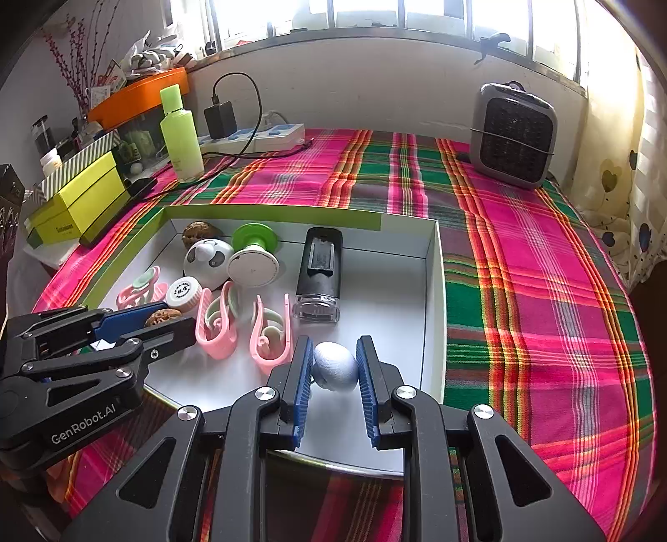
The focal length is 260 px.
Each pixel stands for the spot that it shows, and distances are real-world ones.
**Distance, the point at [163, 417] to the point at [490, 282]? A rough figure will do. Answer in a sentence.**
I get 23 cm.

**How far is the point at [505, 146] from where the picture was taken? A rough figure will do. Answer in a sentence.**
It's roughly 23 cm from the lens.

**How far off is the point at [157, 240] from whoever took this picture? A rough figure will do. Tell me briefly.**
Estimated at 20 cm.

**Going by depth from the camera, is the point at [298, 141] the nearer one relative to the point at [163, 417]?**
no

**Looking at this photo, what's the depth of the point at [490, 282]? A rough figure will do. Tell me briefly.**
Roughly 16 cm from the viewpoint.

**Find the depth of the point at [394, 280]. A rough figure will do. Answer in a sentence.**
Its depth is about 17 cm.

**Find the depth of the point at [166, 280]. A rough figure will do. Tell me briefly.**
18 cm.

